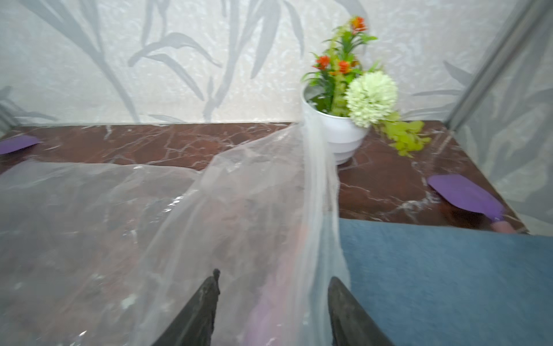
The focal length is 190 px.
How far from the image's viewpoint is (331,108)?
1.018 ft

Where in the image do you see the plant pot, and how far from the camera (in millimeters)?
(338, 134), 304 millimeters

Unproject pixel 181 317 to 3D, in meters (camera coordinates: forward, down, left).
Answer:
(0.066, 0.046, 0.031)

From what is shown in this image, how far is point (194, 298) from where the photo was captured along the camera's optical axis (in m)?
0.07

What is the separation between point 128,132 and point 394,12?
24.23 inches

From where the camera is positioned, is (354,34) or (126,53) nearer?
(354,34)

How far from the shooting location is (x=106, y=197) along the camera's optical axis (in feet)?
1.19

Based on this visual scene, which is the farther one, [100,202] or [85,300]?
[100,202]

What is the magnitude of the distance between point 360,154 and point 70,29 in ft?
2.09

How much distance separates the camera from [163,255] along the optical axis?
0.29m

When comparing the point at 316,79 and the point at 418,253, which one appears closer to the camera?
the point at 418,253

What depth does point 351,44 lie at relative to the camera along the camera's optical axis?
0.948 feet

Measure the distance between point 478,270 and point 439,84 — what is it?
41.7cm

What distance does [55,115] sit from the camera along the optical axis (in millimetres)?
542

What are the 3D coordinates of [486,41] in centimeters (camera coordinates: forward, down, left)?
(35.9, -22.9, -40.2)

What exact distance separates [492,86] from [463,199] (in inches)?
9.90

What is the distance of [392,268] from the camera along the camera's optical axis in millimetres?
153

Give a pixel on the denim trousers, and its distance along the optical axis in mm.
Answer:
[448, 270], 151 mm

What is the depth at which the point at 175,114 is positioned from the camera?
515 mm
